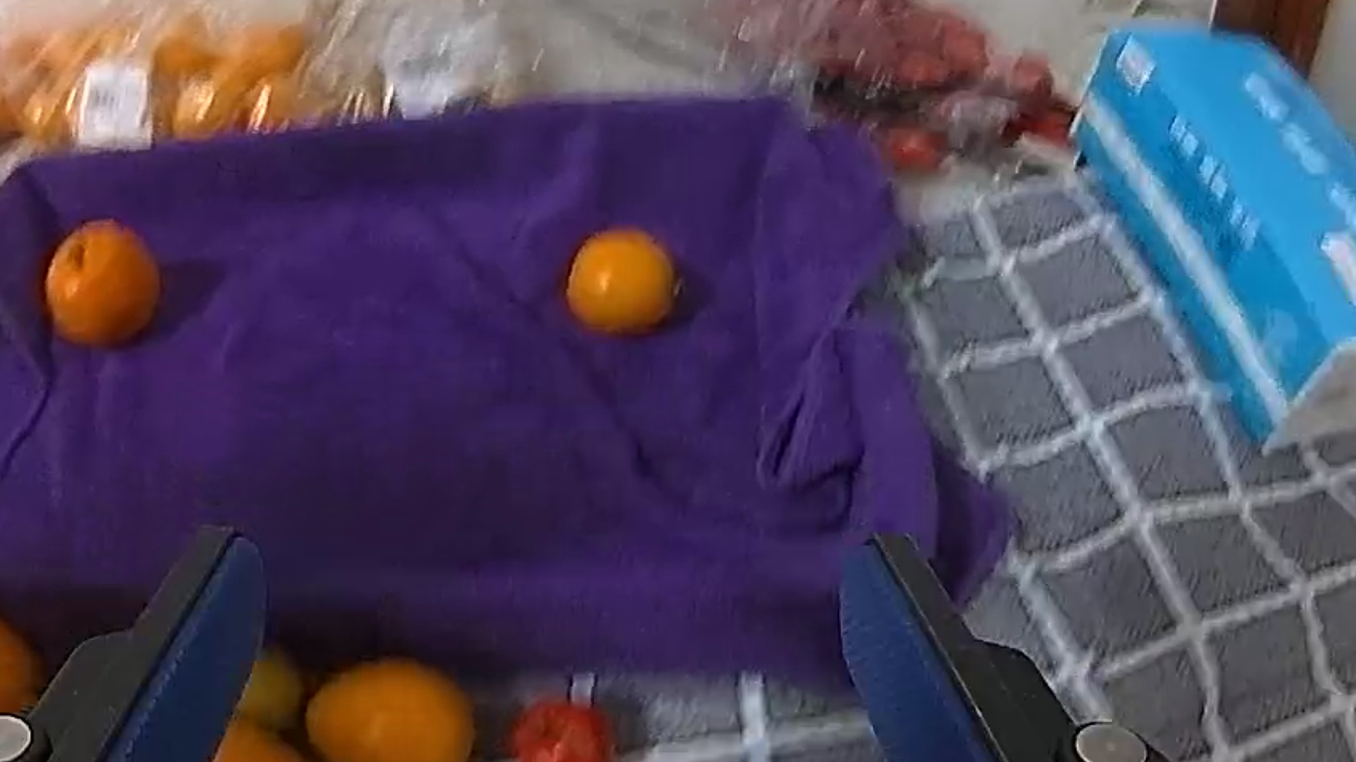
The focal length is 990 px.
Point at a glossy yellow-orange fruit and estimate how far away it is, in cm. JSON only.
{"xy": [618, 287], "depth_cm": 30.7}
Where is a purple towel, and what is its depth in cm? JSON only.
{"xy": [369, 382], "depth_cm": 31.7}
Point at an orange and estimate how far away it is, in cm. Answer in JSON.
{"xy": [387, 722], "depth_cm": 21.2}
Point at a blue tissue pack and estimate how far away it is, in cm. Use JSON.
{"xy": [1315, 302], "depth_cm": 22.5}
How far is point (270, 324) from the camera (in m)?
0.342
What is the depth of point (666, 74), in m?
0.391
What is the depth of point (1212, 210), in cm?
26.9
